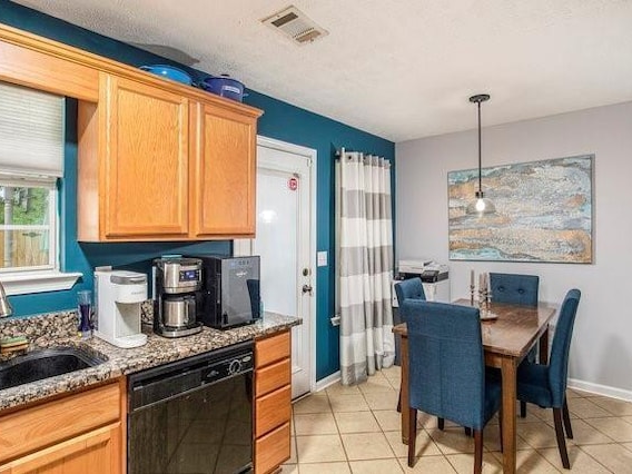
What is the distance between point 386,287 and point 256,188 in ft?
6.28

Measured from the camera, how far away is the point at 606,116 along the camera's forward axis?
134 inches

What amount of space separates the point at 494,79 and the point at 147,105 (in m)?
2.28

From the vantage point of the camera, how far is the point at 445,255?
4.27 metres

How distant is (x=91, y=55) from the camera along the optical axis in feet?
5.71

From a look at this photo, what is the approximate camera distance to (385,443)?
8.67ft

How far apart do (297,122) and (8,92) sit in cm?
201

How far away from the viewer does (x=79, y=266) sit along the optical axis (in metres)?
1.99

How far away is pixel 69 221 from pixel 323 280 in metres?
2.15

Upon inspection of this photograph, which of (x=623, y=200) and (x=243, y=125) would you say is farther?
(x=623, y=200)

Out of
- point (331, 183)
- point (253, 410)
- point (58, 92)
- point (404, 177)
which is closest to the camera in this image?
point (58, 92)

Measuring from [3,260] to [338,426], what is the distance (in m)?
2.32

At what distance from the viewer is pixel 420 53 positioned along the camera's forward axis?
2.35 m

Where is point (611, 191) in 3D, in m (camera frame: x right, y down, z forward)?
(2.50, -0.38, 3.40)

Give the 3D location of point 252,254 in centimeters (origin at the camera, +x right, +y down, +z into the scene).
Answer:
(-48, 13, 292)

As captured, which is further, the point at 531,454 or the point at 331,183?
the point at 331,183

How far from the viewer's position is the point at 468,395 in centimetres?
217

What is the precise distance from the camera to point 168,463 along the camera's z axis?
1722mm

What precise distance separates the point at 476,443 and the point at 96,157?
8.08 ft

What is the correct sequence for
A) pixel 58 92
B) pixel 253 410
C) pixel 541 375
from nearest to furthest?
pixel 58 92 < pixel 253 410 < pixel 541 375

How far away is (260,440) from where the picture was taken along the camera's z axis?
2.15m

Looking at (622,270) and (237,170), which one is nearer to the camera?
(237,170)

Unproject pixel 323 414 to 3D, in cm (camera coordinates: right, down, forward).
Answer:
(5, 138, 304)
